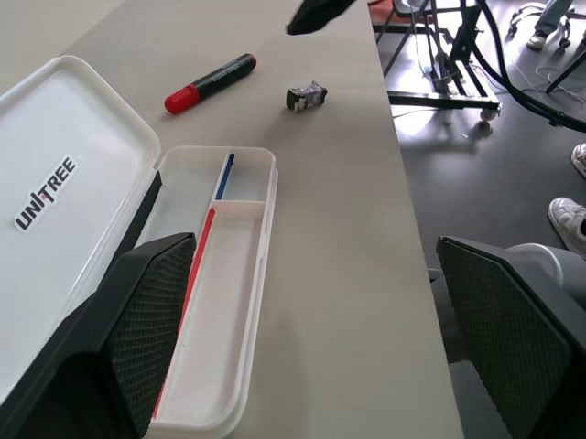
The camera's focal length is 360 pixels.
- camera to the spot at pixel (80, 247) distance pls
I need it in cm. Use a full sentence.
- The spot at pixel (80, 247) sits 21.1 cm from the camera.
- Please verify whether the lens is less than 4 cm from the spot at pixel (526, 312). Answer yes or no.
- No
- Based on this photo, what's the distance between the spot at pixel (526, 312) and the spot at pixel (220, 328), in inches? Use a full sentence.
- Measured point to point, the spot at pixel (526, 312) and the spot at pixel (220, 328) are 6.8 in apart.
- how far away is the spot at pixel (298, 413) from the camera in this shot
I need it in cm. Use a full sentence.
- The estimated depth of the spot at pixel (298, 413) from the camera is 18.1 cm.
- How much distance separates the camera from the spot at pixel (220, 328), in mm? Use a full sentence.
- The spot at pixel (220, 328) has a depth from the camera of 209 mm.
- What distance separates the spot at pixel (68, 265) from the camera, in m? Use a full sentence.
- The z-distance from the camera to the spot at pixel (68, 265) is 0.203 m.
